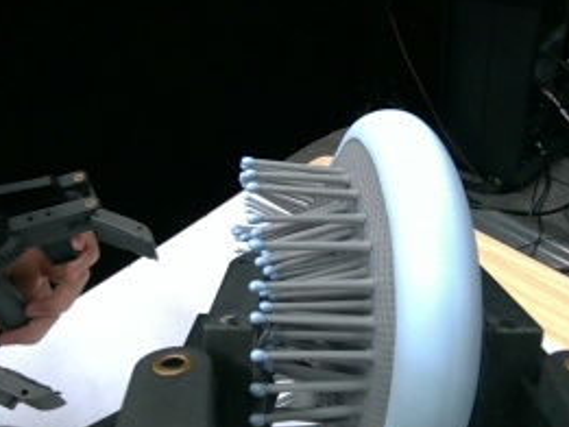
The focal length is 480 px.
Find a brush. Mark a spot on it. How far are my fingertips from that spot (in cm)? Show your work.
Where the fingertips would meet: at (339, 278), depth: about 11.2 cm
Brush: at (356, 234), depth: about 8.5 cm
Ahead = object depth - fingertip depth = 8.5 - 11.2 = -2.7 cm
Right of the fingertips: about 0.1 cm
Down from the fingertips: about -0.9 cm
Straight-line distance = sqrt(ahead^2 + right^2 + down^2) = sqrt((-2.7)^2 + 0.1^2 + (-0.9)^2) = 2.8 cm
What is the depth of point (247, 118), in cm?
140.3
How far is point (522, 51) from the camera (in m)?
1.290
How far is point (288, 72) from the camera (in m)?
1.417
